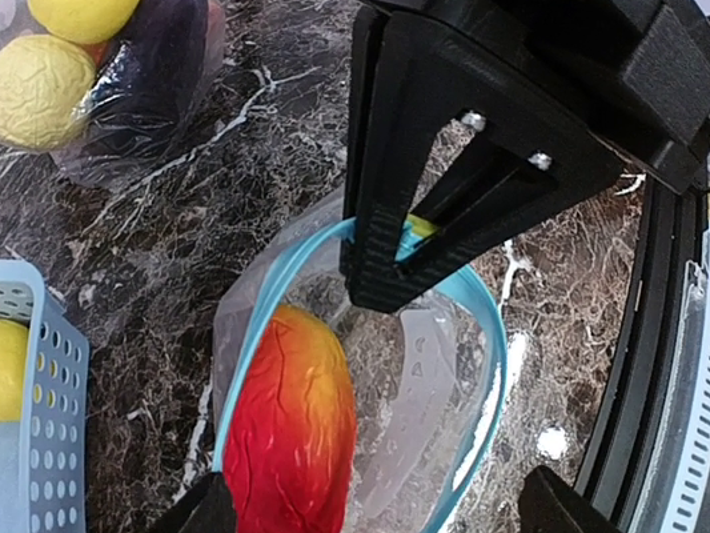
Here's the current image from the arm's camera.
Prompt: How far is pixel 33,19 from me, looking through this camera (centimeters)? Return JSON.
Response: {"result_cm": 18.6}

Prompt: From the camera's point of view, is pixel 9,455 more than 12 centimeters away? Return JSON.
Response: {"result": true}

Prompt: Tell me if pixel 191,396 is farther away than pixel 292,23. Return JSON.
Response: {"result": false}

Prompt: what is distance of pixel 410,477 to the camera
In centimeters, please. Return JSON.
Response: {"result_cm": 24.1}

